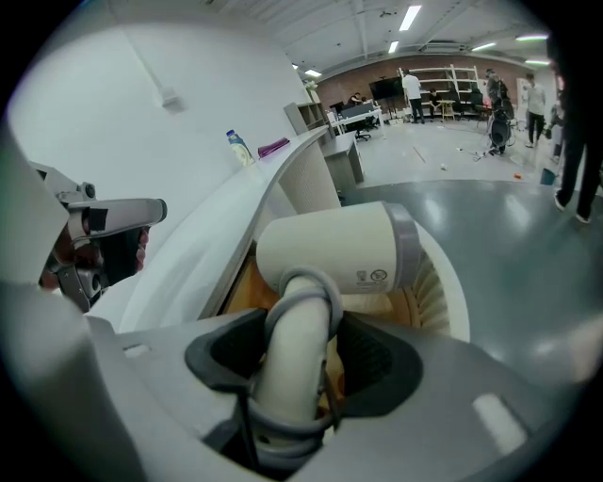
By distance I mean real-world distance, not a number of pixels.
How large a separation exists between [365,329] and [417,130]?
5079mm

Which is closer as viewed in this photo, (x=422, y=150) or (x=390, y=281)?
(x=390, y=281)

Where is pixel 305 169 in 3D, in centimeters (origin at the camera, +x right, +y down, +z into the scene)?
(1.0, -32.3, 61.9)

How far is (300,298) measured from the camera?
7.8 cm

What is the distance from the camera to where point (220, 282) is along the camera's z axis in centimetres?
9.8

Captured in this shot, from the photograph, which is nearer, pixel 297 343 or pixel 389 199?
pixel 297 343

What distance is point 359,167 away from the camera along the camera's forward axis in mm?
1787

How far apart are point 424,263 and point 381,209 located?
0.071 meters

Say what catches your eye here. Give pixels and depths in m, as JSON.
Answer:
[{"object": "open wood-lined drawer", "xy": [236, 287], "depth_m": 0.269}, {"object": "cream plastic hair dryer", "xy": [339, 246], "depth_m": 0.083}]

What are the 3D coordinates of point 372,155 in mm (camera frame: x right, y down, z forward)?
(1424, -1735, 2527)

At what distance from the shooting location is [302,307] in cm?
7.6

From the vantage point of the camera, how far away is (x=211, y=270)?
113mm

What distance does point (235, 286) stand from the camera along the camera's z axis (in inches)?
10.70

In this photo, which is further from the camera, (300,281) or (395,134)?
(395,134)

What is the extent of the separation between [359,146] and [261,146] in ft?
11.161

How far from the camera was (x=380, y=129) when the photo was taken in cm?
374.0

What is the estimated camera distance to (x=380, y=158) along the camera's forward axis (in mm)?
2319

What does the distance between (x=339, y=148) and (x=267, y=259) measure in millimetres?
1636
